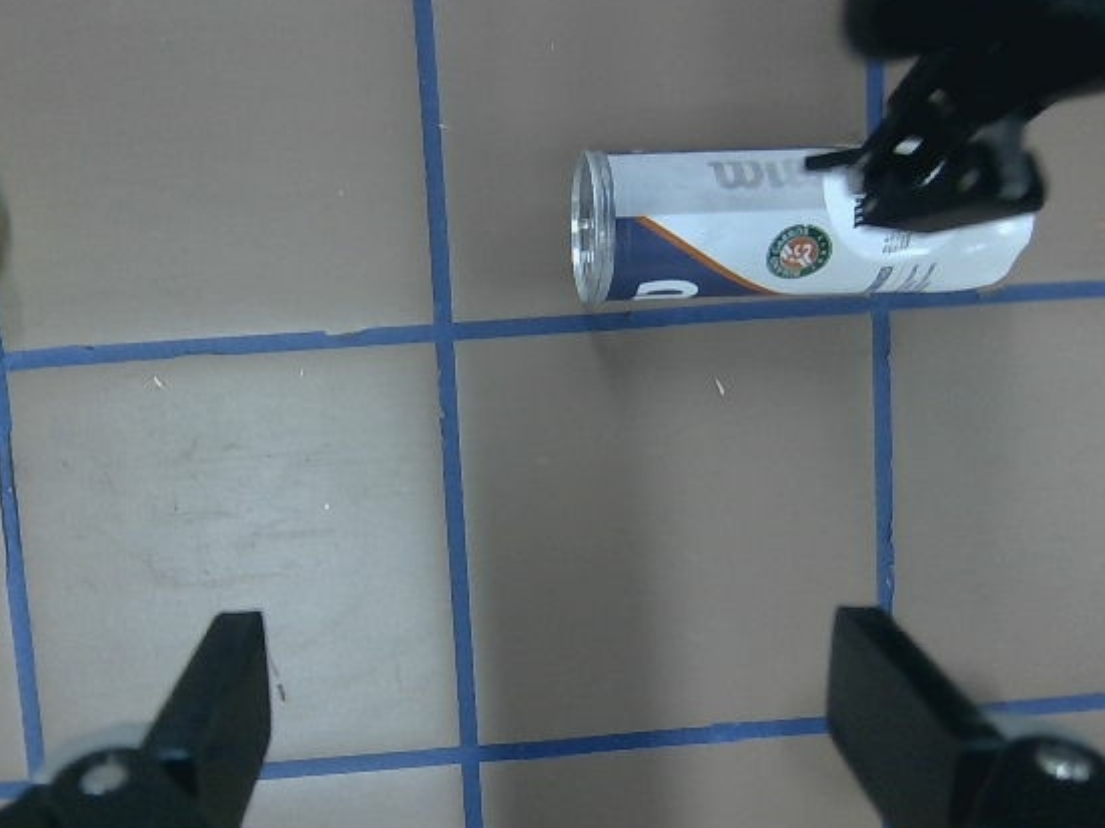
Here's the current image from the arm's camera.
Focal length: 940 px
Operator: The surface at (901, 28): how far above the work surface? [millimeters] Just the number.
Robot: 188
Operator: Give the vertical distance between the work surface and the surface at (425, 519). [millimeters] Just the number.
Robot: 0
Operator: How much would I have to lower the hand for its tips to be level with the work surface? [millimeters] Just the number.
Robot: 351
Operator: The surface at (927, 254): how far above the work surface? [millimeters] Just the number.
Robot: 67
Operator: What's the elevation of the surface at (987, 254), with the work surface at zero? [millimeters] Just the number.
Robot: 66
